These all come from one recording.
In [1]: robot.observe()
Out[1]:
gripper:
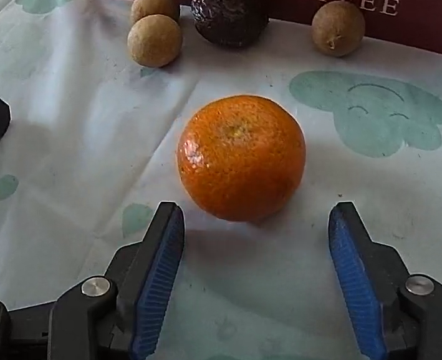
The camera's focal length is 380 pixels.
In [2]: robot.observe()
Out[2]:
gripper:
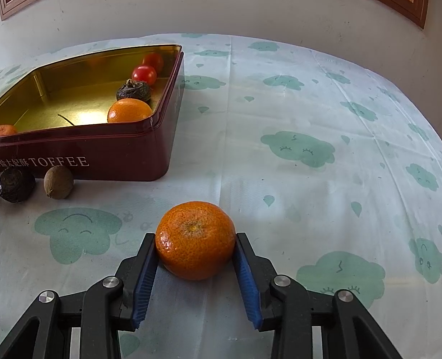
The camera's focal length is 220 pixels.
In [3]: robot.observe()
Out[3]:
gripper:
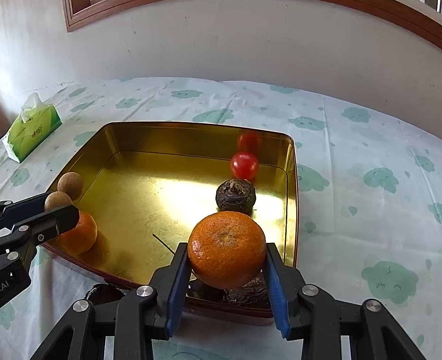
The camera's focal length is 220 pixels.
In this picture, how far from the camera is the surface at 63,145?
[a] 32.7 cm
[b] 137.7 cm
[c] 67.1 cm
a
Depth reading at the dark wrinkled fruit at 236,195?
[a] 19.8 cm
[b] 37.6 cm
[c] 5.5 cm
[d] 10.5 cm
a
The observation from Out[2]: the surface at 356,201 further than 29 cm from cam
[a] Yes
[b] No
b
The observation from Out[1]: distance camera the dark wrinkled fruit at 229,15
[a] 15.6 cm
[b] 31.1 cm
a
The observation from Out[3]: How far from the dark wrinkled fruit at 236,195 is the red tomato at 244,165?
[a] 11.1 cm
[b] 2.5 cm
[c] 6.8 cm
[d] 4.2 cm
d
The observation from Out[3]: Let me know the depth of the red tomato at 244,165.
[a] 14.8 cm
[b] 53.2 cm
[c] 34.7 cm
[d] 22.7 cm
d
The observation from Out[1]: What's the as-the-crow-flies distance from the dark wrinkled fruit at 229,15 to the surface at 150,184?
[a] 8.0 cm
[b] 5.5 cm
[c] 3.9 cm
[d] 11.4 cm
a
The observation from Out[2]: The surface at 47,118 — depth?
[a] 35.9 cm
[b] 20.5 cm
b
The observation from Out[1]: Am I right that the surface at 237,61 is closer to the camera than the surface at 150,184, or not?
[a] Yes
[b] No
b
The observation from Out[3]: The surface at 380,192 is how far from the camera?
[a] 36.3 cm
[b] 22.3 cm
b
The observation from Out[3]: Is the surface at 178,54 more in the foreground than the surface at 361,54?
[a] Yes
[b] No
b
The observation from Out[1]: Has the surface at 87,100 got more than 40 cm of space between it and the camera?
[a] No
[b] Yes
a
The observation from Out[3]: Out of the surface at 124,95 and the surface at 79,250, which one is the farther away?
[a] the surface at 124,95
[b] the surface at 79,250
a
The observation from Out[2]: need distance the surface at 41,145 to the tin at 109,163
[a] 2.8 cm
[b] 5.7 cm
b
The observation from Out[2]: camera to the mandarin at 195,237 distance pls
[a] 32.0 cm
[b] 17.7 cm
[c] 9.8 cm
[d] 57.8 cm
c
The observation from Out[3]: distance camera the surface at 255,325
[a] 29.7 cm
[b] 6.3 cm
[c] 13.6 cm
c
